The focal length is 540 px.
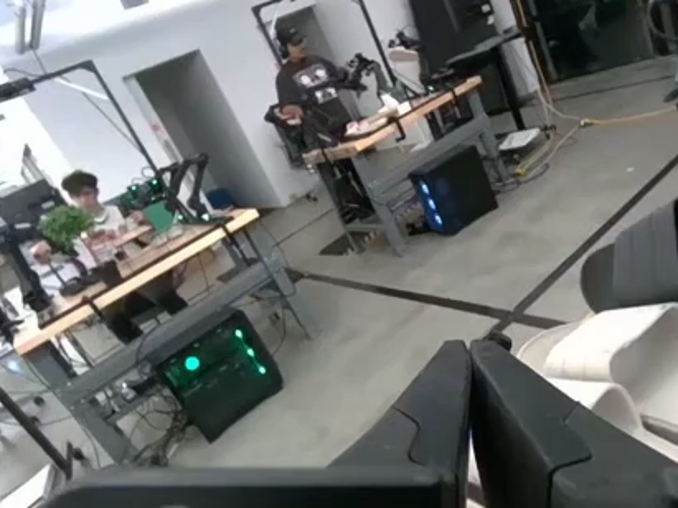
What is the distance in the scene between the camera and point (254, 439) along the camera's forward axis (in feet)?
8.33

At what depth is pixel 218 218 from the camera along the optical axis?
122.96 inches

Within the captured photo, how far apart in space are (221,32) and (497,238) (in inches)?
133.09

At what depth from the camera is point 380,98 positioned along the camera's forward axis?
3792 mm

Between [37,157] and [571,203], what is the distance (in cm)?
366.1

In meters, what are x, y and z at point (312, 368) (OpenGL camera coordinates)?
(-0.131, -0.615, -2.894)

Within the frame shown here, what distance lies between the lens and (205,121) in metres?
5.44

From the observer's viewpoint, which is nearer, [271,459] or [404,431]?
[404,431]

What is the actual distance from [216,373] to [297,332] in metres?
0.74

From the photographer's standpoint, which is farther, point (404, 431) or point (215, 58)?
point (215, 58)

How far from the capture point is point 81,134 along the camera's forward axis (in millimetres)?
4174

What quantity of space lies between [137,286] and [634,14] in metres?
4.93

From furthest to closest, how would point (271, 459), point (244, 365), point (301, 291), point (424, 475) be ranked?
point (301, 291) → point (244, 365) → point (271, 459) → point (424, 475)

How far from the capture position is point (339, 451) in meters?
2.16

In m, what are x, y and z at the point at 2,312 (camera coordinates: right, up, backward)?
(-1.611, -0.288, -2.825)

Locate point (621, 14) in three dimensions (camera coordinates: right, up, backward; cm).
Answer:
(270.8, 231.8, -484.5)

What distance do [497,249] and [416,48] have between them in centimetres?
180.1

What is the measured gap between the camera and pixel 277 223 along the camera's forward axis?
6.03m

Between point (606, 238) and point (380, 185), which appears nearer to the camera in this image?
point (606, 238)

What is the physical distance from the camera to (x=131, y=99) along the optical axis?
496.1cm

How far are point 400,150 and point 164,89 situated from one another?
9.109ft

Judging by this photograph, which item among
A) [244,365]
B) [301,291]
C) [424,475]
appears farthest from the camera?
[301,291]

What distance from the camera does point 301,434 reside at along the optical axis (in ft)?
7.85
